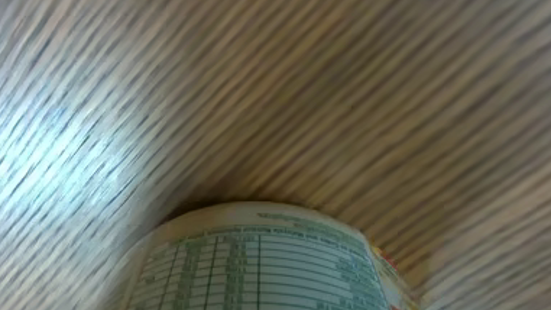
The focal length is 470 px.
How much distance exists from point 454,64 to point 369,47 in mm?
15

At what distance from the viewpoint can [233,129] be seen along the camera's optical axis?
3.49 inches

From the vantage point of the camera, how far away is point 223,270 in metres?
0.074

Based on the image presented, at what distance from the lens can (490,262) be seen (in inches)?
3.90

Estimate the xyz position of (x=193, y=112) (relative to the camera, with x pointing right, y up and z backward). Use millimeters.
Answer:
(-15, 8, -88)

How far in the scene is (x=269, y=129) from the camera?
0.290 feet

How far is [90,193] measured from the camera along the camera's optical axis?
0.096 m

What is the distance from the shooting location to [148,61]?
0.084 m

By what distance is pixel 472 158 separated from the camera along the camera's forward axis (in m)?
0.089

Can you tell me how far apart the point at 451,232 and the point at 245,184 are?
43 mm

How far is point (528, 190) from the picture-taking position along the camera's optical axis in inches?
3.61

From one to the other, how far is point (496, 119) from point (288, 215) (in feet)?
0.136

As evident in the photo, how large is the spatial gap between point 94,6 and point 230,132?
0.032m

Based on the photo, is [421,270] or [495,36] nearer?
[495,36]

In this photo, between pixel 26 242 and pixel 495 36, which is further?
pixel 26 242

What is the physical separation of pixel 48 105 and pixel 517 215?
94 millimetres

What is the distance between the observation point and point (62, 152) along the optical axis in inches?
3.62

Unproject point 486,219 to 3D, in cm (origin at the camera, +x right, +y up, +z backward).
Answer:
(4.2, -1.3, -9.5)

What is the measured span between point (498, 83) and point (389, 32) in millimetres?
21

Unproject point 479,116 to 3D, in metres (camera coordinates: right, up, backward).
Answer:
(0.036, 0.007, -0.086)
